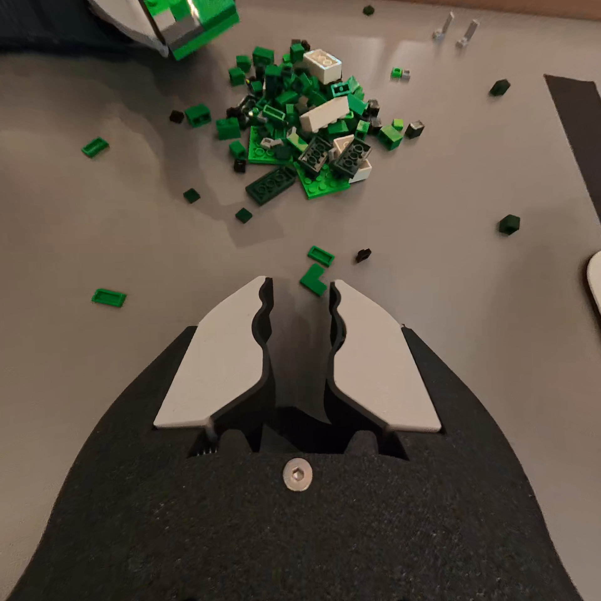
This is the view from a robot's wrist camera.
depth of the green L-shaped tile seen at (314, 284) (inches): 6.1
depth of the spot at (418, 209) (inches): 7.2
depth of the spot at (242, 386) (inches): 2.8
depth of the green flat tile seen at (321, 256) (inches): 6.5
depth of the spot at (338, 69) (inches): 7.8
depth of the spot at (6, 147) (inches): 7.0
